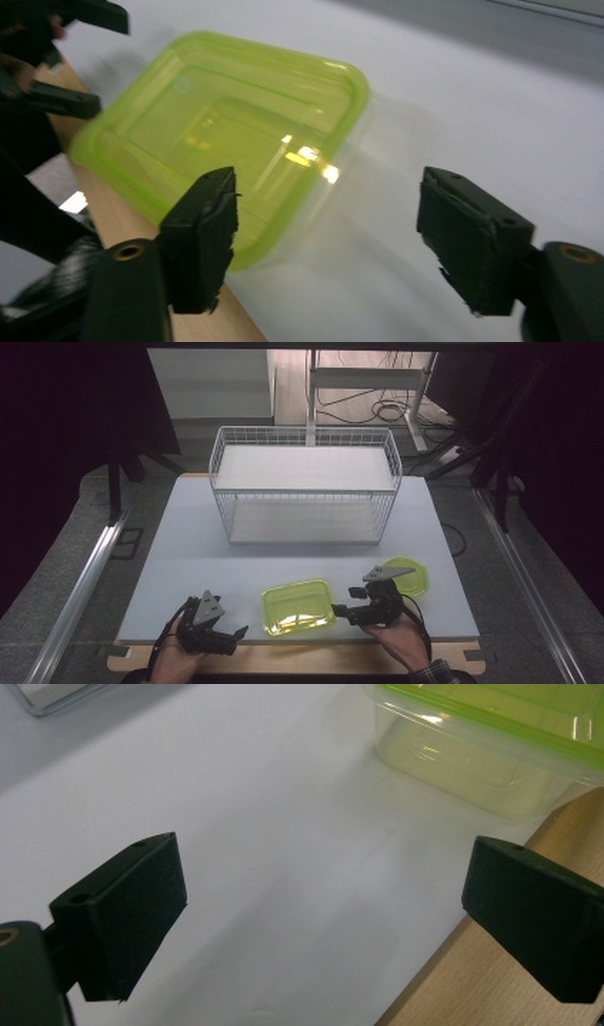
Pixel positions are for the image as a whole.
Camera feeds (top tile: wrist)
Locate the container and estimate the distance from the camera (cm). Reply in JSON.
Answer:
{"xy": [230, 135], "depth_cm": 22.1}

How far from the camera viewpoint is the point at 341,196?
174 mm

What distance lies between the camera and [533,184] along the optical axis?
149 mm

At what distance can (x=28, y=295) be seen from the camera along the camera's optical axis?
0.315m

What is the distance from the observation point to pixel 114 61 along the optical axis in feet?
1.048

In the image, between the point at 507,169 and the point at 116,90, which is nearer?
the point at 507,169

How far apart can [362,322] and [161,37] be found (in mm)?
318

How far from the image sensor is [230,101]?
237 mm

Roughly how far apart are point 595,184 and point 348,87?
0.138 metres

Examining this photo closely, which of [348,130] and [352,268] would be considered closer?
[352,268]

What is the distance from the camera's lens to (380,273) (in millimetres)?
150

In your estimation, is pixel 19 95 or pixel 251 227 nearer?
pixel 251 227

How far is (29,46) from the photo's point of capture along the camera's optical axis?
25.3 cm

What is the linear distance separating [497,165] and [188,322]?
0.182 meters

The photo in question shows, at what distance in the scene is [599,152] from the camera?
147mm

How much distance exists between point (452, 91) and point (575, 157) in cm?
6.9

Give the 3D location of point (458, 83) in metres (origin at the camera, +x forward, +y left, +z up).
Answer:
(0.187, -0.095, 0.053)

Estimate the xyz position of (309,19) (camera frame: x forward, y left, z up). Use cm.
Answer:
(25.9, -0.7, 12.7)
